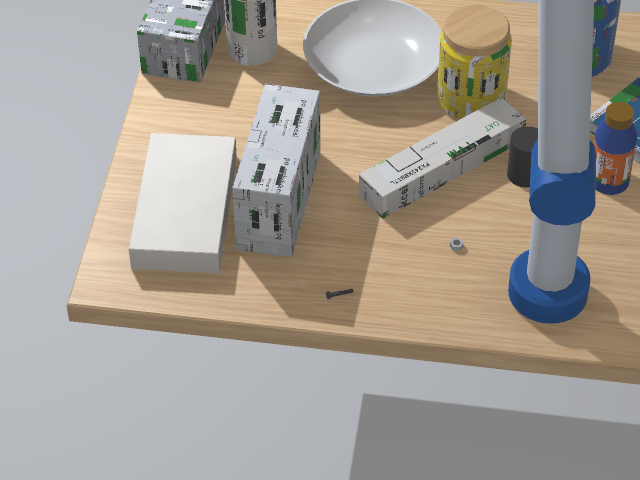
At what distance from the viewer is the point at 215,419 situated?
2581 mm

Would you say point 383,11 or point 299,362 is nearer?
point 383,11

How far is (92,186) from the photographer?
113.56 inches

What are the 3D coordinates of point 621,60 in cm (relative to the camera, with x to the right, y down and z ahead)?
(35.7, -21.3, 216.6)

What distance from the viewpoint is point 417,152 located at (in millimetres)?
2017

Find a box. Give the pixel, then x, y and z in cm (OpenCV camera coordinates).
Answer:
(439, 158), at (13.2, -9.0, 201.0)

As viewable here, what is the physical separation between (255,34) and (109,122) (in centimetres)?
90.1

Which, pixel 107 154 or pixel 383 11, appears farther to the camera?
pixel 107 154

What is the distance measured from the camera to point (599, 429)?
256.4 centimetres

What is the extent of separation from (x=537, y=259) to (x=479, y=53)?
28.1cm

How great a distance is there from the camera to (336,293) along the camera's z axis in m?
1.92

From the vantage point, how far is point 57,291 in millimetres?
2741

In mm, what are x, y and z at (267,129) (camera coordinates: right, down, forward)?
(-56, -118, 1955)

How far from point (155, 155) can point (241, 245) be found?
15.1 centimetres

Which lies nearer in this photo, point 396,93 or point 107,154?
point 396,93

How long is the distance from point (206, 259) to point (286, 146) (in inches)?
5.78

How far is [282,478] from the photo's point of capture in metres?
2.51

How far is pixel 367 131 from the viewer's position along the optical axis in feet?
6.86
